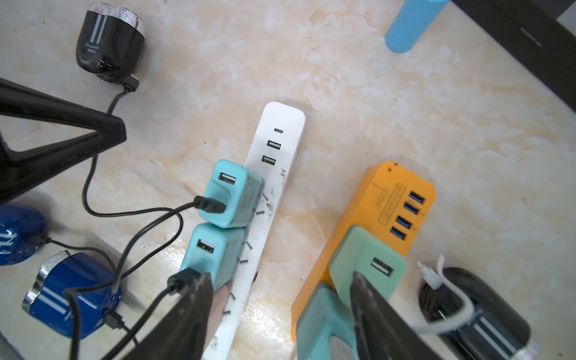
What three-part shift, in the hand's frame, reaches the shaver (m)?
0.172m left; 0.105m up; 0.166m forward
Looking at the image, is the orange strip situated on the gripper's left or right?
Right
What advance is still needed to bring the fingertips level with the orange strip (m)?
~0.073m
